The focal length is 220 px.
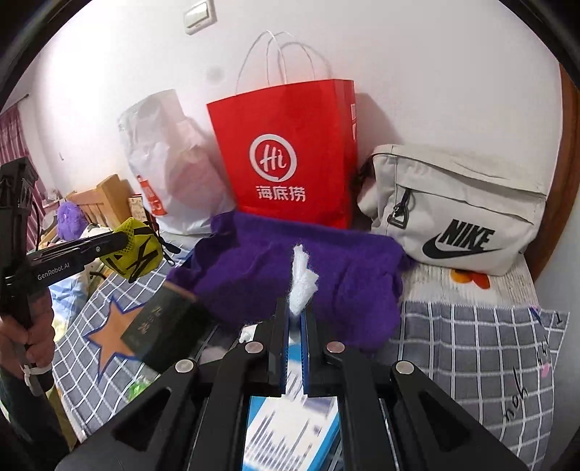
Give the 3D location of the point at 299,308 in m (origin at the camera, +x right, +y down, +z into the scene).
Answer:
(0.002, 0.031, 0.109)

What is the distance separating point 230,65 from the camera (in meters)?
0.344

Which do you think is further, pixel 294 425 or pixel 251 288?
pixel 251 288

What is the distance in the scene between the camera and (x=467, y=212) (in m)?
0.248

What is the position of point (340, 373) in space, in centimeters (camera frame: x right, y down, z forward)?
(1.5, 4.1, 6.3)

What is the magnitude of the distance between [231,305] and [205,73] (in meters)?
0.502

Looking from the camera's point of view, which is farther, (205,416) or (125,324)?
(125,324)

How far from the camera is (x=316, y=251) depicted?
0.380 meters

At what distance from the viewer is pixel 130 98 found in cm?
46.3

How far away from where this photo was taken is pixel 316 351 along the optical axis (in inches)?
2.86

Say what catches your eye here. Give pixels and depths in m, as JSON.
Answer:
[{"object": "grey checked sheet", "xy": [471, 348], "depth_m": 0.204}, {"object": "grey Nike bag", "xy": [460, 203], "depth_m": 0.250}, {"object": "dark box", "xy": [163, 326], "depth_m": 0.234}, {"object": "white tissue", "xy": [301, 279], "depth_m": 0.120}, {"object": "blue tissue pack", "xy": [290, 435], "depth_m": 0.139}]

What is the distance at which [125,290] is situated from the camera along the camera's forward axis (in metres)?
0.373

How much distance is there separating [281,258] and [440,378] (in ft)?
1.009

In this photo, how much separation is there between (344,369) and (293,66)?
0.458 meters

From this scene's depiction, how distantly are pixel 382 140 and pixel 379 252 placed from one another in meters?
0.214

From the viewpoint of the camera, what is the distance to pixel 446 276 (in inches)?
11.93

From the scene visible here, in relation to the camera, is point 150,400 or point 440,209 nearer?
point 150,400

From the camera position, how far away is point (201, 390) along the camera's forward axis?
0.057 metres
